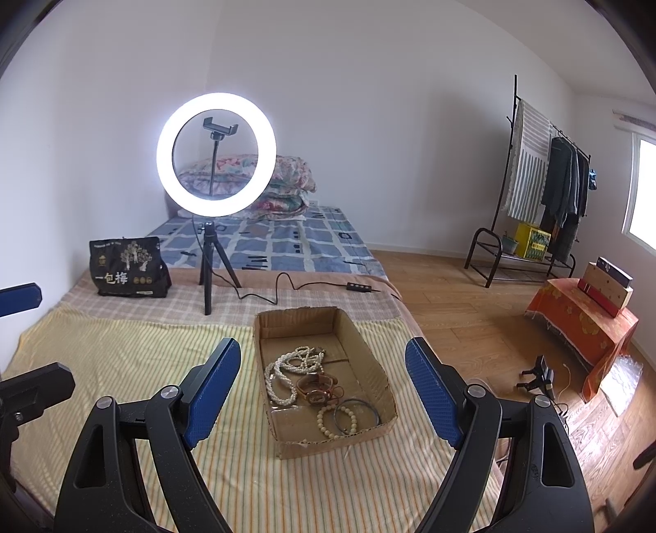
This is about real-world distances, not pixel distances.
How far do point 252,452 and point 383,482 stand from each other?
17.9 centimetres

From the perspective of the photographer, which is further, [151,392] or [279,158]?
[279,158]

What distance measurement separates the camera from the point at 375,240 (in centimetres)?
192.6

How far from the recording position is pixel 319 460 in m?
0.268

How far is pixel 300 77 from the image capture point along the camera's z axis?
51.94 inches

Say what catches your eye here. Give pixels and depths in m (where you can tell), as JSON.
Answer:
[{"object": "shallow cardboard box", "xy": [371, 366], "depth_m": 0.380}, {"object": "white pearl necklace", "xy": [286, 365]}, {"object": "thin metal bangle", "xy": [358, 411]}, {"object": "lit ring light", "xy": [216, 153]}, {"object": "black printed bag", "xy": [126, 266], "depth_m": 0.495}, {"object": "clothes rack", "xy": [511, 142], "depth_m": 1.256}]

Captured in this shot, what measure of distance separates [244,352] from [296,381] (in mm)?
114

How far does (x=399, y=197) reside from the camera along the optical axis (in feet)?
5.838

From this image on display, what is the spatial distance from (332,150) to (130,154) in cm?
126.9

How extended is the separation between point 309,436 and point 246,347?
215mm

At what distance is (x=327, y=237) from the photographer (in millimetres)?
1145

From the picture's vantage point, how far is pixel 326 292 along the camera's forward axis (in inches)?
25.95

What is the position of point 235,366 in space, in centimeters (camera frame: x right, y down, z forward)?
(-3.8, 4.1, 9.9)

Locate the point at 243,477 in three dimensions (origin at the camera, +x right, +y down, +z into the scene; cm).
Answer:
(-10.0, 25.9, 23.0)

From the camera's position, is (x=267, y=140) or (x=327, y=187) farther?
(x=327, y=187)

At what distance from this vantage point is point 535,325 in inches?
45.83

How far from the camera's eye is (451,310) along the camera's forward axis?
127.5 cm

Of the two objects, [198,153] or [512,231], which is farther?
[512,231]
